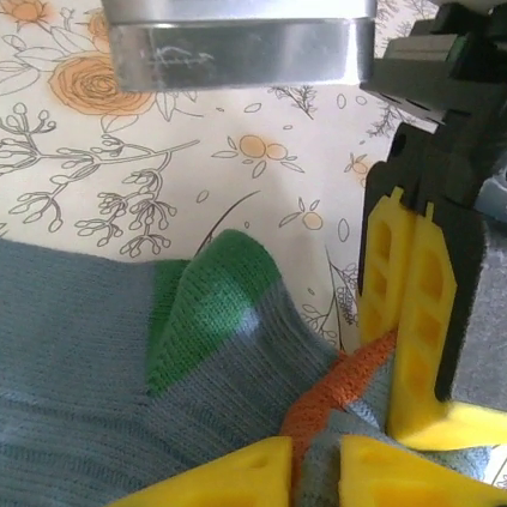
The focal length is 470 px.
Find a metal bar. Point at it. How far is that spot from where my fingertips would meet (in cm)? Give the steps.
Where the fingertips would meet: pixel (313, 459), depth ≈ 9.4 cm
Metal bar: pixel (235, 49), depth ≈ 6.2 cm
Forward = object depth - fingertip depth = 6.2 - 9.4 = -3.2 cm
Right of the fingertips ≈ -1.1 cm
Down from the fingertips ≈ -6.6 cm
Total distance = √(forward² + right² + down²) = √((-3.2)² + (-1.1)² + (-6.6)²) = 7.4 cm
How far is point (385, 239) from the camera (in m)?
0.118
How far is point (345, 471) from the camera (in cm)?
7.5
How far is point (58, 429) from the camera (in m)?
0.115
